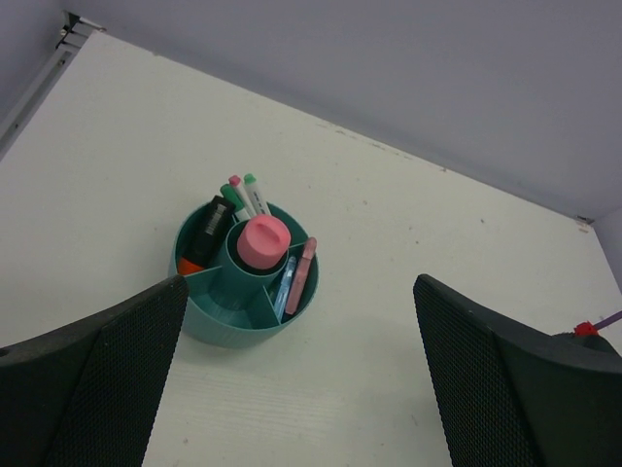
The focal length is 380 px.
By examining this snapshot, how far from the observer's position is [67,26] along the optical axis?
57.6 centimetres

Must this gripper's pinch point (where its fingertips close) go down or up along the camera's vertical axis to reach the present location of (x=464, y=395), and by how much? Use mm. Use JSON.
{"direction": "down", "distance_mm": 18}

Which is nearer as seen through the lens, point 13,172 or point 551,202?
point 13,172

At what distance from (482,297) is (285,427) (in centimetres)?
39.2

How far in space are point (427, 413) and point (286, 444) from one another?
19.2 centimetres

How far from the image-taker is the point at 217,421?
378 mm

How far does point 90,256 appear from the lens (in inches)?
16.02

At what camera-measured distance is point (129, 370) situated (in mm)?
104

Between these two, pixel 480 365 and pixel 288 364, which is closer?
pixel 480 365

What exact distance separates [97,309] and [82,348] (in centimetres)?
35.0

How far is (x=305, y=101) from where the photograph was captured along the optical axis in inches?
27.18

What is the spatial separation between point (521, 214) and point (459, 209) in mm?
183

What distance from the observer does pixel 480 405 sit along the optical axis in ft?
0.299

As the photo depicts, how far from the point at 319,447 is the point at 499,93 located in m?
0.624

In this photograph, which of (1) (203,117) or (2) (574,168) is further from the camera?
(2) (574,168)

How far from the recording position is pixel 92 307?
383mm

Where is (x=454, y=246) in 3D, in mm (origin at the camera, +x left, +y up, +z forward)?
(-239, -18, 659)

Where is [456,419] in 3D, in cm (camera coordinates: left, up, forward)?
(-4.0, -5.2, 10.7)

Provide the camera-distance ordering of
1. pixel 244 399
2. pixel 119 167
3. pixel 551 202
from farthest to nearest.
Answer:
pixel 551 202
pixel 119 167
pixel 244 399

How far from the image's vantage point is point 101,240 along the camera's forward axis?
0.420 m

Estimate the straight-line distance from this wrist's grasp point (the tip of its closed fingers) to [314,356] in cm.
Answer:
32.9

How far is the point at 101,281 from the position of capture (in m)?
0.399

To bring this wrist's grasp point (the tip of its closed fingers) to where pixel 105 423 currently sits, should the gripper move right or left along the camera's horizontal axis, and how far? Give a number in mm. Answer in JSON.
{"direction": "left", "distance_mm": 44}

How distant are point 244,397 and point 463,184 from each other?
0.589m

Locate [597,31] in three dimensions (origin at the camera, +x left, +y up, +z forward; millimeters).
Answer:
(-419, 306, 561)

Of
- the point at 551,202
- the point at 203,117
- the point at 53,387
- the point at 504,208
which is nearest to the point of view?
the point at 53,387

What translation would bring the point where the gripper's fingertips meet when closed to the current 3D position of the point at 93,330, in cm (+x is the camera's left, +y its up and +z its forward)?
(4.6, 0.2, -5.7)
